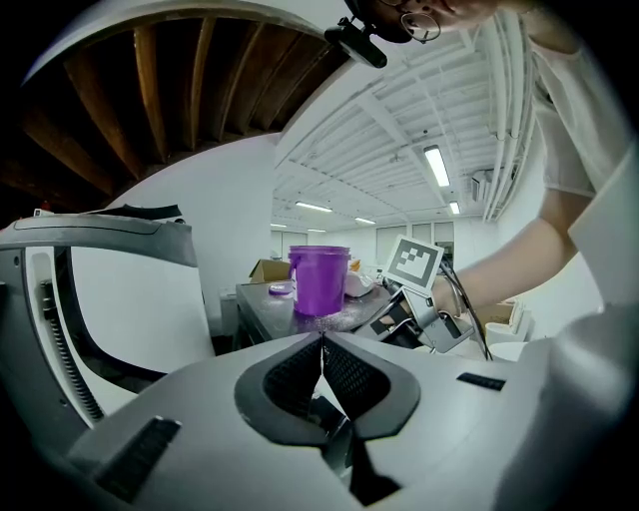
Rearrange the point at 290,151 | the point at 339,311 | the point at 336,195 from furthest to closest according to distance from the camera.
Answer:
1. the point at 336,195
2. the point at 290,151
3. the point at 339,311

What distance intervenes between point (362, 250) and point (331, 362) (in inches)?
192.88

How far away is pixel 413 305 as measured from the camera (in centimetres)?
17.1

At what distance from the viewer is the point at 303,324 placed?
11.69 inches

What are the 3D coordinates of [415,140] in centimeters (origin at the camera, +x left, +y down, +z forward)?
(-125.7, -152.1, 149.3)

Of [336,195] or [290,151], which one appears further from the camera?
[336,195]

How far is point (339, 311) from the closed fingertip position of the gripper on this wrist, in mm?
281

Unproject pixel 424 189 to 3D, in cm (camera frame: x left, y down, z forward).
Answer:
(-245.6, -156.5, 295.5)

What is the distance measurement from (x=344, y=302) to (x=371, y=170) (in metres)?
2.99

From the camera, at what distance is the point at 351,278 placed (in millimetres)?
513

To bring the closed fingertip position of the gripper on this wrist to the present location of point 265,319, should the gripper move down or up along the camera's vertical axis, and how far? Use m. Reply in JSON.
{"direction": "down", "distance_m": 0.086}

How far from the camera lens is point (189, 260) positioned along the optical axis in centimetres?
29.4

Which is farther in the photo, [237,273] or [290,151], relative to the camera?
[290,151]

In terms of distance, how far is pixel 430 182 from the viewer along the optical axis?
2.52 meters

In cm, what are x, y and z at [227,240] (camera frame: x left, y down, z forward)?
(93.0, -15.7, 136.7)

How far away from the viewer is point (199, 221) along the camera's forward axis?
1150 millimetres

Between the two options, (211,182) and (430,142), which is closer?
(211,182)

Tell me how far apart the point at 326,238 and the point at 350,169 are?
9.125 ft

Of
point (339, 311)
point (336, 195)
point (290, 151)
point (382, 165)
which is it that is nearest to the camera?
point (339, 311)

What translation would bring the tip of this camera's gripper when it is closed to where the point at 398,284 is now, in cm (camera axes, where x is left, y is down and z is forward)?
(-9.8, -1.4, 7.8)

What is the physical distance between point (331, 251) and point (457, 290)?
0.25 m

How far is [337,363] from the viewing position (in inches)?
3.22

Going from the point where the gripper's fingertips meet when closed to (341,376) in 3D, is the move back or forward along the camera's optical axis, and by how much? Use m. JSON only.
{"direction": "back", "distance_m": 0.033}

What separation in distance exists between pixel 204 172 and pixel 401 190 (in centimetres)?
382.2

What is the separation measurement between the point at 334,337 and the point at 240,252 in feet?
5.35

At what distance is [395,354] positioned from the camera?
0.07 meters

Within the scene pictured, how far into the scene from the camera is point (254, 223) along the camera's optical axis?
5.109 ft
